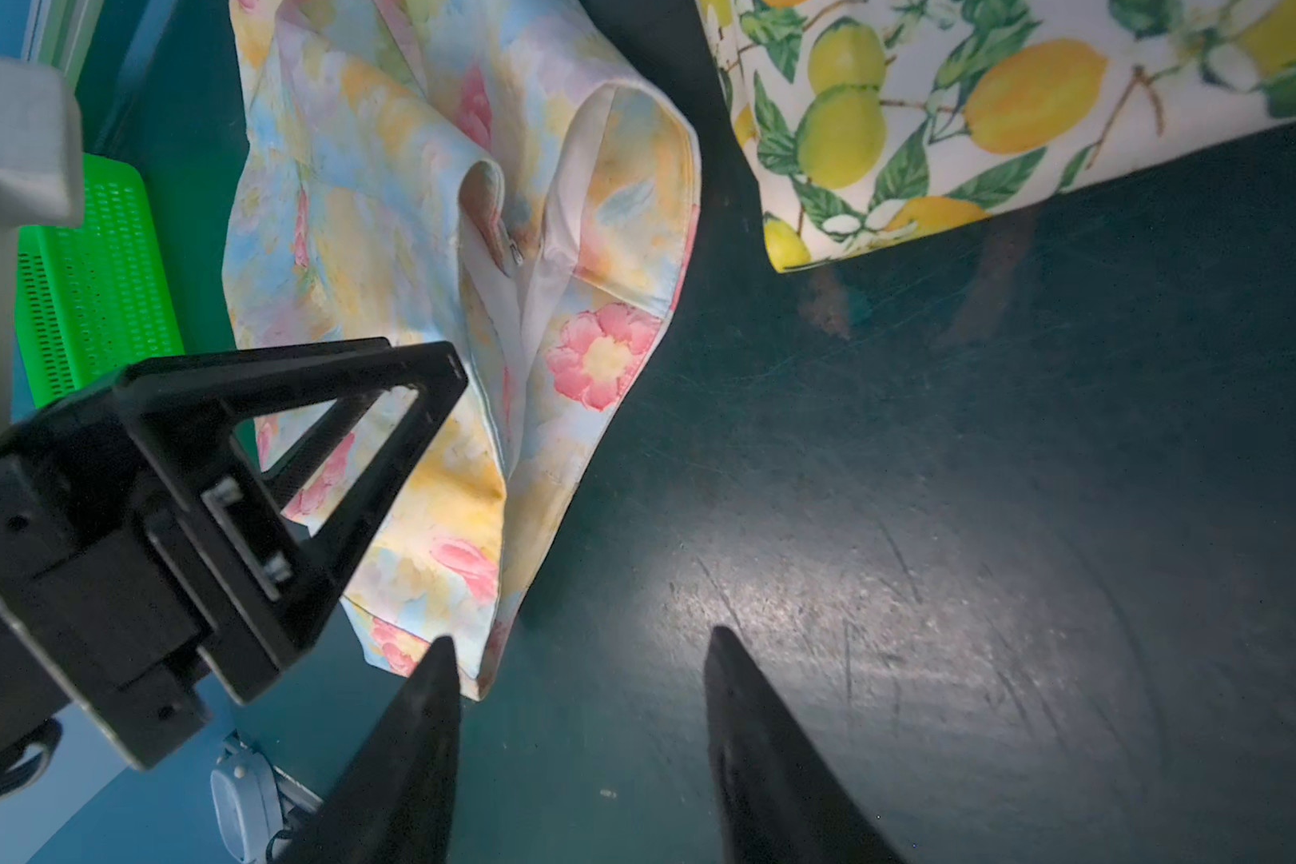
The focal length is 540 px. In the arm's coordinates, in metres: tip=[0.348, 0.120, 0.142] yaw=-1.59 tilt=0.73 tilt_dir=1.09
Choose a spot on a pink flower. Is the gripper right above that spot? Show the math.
Pink flower: at (602, 347)
Going straight down, the gripper lands at: (790, 457)
Gap right in the picture ≈ -0.078 m
Gap up in the picture ≈ 0.032 m
Picture right, in the arm's axes = (cos(yaw), sin(yaw)) = (cos(-1.59), sin(-1.59)) = (-0.019, -1.000)
Picture up, in the arm's axes = (-sin(yaw), cos(yaw)) = (1.000, -0.019)
Move = gap right · picture right + gap up · picture up = -0.078 · (-0.019, -1.000) + 0.032 · (1.000, -0.019) = (0.033, 0.077) m
Goal = tip + move = (0.348, 0.120) + (0.033, 0.077) = (0.381, 0.197) m
Length of the move = √(0.033² + 0.077²) = 0.084 m
Lined up (within 0.02 m)? 0.084 ≥ 0.02, so no
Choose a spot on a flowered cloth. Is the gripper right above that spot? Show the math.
Flowered cloth: at (468, 190)
Going straight down, the gripper lands at: (790, 457)
Gap right in the picture ≈ -0.094 m
Gap up in the picture ≈ 0.088 m
Picture right, in the arm's axes = (cos(yaw), sin(yaw)) = (cos(-1.59), sin(-1.59)) = (-0.019, -1.000)
Picture up, in the arm's axes = (-sin(yaw), cos(yaw)) = (1.000, -0.019)
Move = gap right · picture right + gap up · picture up = -0.094 · (-0.019, -1.000) + 0.088 · (1.000, -0.019) = (0.090, 0.092) m
Goal = tip + move = (0.348, 0.120) + (0.090, 0.092) = (0.438, 0.212) m
Length of the move = √(0.090² + 0.092²) = 0.129 m
Lined up (within 0.02 m)? 0.129 ≥ 0.02, so no
